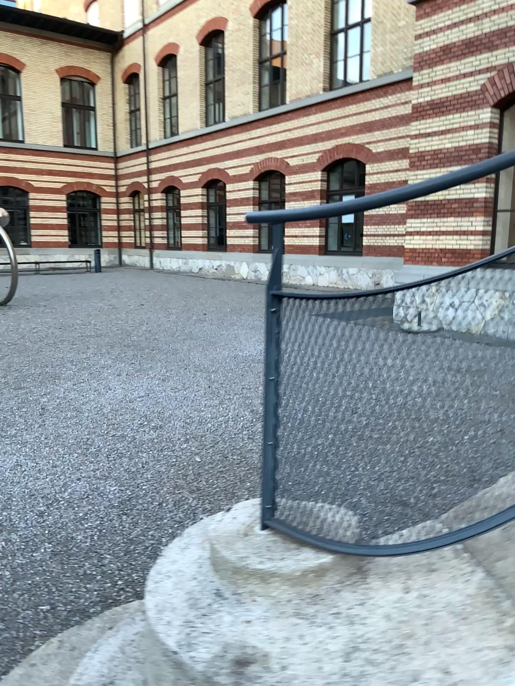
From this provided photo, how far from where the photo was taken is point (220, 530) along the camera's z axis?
5.33 feet

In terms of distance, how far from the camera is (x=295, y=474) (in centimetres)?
155

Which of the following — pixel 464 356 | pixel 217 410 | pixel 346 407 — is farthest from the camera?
pixel 217 410

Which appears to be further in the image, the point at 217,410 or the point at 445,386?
the point at 217,410

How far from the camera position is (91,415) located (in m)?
4.80

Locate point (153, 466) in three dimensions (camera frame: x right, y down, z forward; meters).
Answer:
(-0.69, 0.87, 3.81)

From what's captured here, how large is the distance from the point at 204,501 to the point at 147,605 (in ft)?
6.29

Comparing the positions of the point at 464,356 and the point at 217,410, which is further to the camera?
the point at 217,410

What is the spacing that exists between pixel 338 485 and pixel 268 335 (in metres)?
0.43

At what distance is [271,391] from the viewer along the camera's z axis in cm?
155

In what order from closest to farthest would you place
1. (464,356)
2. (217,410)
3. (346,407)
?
1. (464,356)
2. (346,407)
3. (217,410)

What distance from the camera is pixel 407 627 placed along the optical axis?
130cm

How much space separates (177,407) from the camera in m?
4.91

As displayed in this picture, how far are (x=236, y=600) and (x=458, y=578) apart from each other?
556mm

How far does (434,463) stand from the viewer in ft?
4.65

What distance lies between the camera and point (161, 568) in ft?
5.26

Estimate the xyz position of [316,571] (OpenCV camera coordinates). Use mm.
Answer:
(157, 616, 1493)

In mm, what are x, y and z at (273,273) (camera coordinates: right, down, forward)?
(44, -159, 1463)

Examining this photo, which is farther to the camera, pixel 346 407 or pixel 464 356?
pixel 346 407

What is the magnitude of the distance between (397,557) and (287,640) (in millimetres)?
378

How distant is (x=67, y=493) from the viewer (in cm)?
346

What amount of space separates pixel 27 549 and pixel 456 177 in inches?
106

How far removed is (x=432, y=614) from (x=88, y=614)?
166 centimetres
